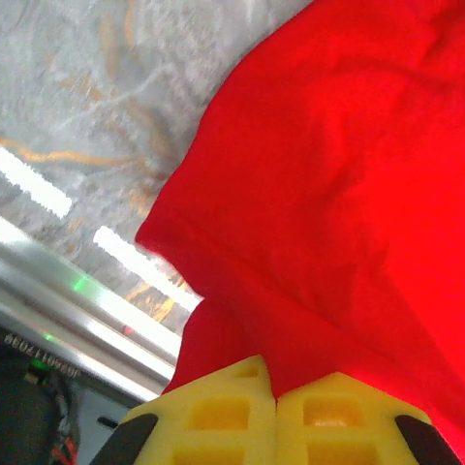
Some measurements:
Up or down from the gripper's aim in the wrist cam: how far to the red cloth at [372, 194] (inches)? Answer in a sentence. -> I'd say 0.1 inches up.
